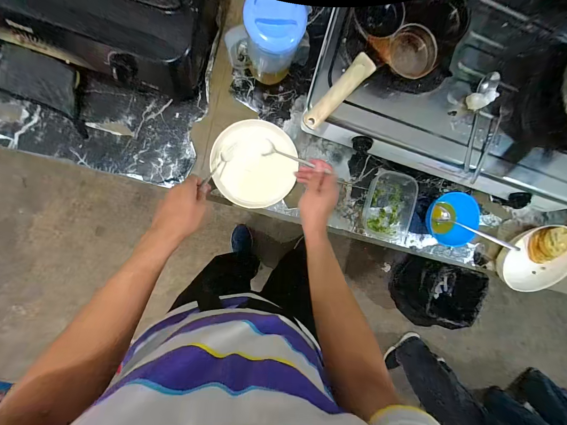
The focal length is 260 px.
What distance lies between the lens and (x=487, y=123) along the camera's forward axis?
20.93 inches

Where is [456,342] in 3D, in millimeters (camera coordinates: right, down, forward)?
(1098, 822, 1637)

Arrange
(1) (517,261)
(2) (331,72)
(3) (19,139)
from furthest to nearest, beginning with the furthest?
(1) (517,261)
(3) (19,139)
(2) (331,72)

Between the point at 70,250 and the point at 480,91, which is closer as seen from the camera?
the point at 480,91

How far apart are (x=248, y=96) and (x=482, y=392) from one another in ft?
7.427

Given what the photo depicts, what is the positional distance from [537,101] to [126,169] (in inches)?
33.13

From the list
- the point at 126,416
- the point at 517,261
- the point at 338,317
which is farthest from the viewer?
the point at 517,261

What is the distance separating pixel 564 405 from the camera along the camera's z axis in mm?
1552

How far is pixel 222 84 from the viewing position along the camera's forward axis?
22.68 inches

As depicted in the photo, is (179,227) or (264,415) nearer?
(264,415)

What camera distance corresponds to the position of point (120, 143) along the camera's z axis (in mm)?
565

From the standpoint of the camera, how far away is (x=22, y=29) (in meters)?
0.464

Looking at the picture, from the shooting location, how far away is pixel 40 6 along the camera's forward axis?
0.446 metres

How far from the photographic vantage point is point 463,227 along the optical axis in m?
0.639

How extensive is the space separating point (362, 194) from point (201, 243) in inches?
38.62

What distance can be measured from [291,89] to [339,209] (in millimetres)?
307

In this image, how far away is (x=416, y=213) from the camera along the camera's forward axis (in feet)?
2.176

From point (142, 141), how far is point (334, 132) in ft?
1.389

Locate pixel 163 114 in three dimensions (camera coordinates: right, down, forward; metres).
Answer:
(-0.268, -0.218, 0.572)

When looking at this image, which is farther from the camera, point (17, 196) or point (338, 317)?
point (17, 196)

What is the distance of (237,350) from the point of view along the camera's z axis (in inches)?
11.79

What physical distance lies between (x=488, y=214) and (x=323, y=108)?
584 millimetres

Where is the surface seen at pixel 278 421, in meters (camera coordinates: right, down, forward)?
(-0.004, 0.180, 0.222)
